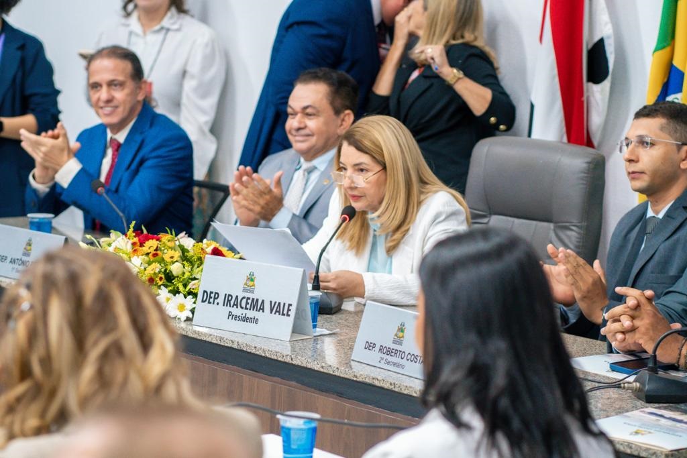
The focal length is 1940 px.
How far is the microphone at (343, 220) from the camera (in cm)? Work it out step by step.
Edge pixels: (351, 205), (311, 290)
Physical size across the view ~ 26.2 cm
Apparent size = sqrt((351 - 311)**2 + (290 - 205)**2) = 94 px
Distance from the camera = focal length * physical size / apparent size = 1940 * 26.2 / 94 = 540.7 cm
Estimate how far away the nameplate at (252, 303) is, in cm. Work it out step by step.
Edge pixels: (198, 291), (309, 308)
Physical size across the view ~ 26.6 cm
Apparent size = sqrt((309 - 198)**2 + (308 - 291)**2) = 112 px
Distance from the camera = focal length * physical size / apparent size = 1940 * 26.6 / 112 = 460.8 cm
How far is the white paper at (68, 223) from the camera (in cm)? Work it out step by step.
Edge pixels: (71, 206), (71, 239)
Physical size across the view ~ 12.6 cm
Apparent size = 239 - 206 = 33 px
Distance from the camera = focal length * physical size / apparent size = 1940 * 12.6 / 33 = 740.7 cm
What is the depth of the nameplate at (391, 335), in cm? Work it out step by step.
Edge pixels: (351, 356), (423, 375)
Physical size across the view ~ 15.7 cm
Apparent size = sqrt((423 - 351)**2 + (375 - 356)**2) = 74 px
Distance from the camera = focal length * physical size / apparent size = 1940 * 15.7 / 74 = 411.6 cm
